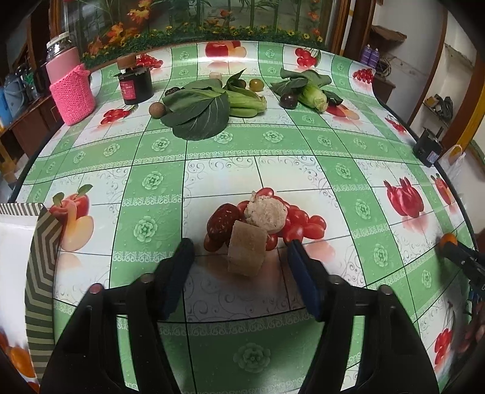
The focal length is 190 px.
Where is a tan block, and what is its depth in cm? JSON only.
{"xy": [247, 253], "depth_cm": 10.5}
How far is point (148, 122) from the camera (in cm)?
21.6
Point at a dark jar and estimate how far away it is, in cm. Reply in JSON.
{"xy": [135, 85], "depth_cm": 22.6}
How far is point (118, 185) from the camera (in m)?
0.15
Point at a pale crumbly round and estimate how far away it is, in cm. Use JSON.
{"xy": [266, 213], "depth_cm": 12.8}
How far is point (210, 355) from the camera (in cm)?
8.4
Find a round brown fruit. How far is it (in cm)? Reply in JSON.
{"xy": [157, 109], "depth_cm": 21.0}
